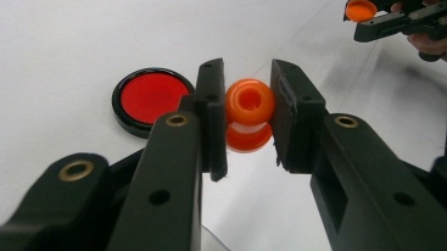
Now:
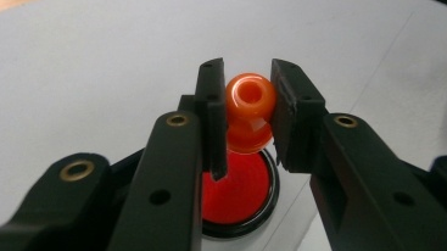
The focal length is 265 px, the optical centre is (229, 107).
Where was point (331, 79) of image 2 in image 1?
[253, 44]
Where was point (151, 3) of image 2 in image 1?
out of view
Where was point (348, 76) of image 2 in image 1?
[267, 43]
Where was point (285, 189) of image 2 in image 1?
hidden
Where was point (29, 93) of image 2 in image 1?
[6, 43]
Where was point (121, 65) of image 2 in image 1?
[83, 27]
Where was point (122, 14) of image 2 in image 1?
out of view
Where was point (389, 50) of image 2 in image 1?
[303, 27]
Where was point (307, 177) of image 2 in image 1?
hidden
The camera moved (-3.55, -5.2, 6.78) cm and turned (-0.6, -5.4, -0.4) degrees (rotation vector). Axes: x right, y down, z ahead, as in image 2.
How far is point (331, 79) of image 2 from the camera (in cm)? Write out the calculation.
Same point in image 1: (253, 44)
Lens distortion: small
Without the rotation = (253, 44) rotated by (0.6, 5.4, 0.4) degrees = (279, 40)
Parallax in x = 279 - 331 = -52 px
Pixels from centre = 279 - 229 = 50 px
Depth = (focal length × move right - pixels from centre × move ahead) / parallax = (265 × (-3.55) - 50 × 6.78) / (-52) = (-940.75 - 339) / (-52) = -1279.75 / (-52) = 24.6 cm
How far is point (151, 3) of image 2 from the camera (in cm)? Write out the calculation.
Same point in image 1: out of view, so can't triangulate
Estimated depth ≈ 27.5 cm
